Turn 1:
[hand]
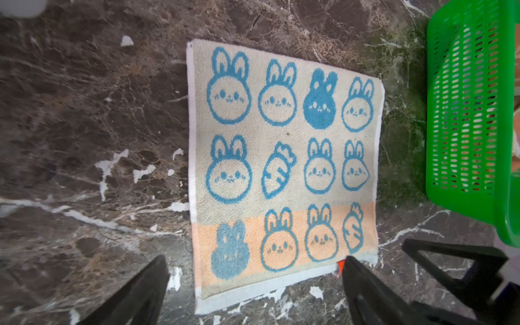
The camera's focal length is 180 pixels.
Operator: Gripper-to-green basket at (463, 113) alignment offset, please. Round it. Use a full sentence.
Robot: The in-plane displacement between the gripper axis and the green basket at (463, 113) amounts to 30 cm to the right and 3 cm up.
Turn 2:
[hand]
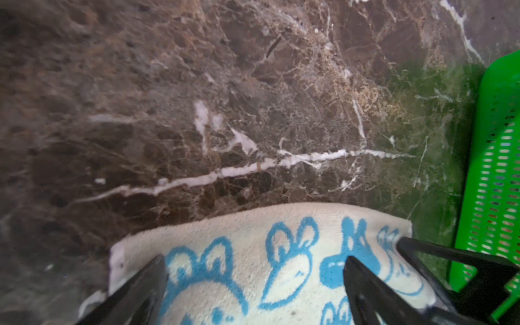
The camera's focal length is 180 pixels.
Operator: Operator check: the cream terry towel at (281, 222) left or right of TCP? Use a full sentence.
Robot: To reach the cream terry towel at (281, 222), the hand has to go right.
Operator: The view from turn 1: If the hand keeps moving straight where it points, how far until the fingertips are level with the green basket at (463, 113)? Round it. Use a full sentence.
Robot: Projected onto the approach axis, the distance from the fingertips to the green basket at (463, 113) comes to 20 cm.
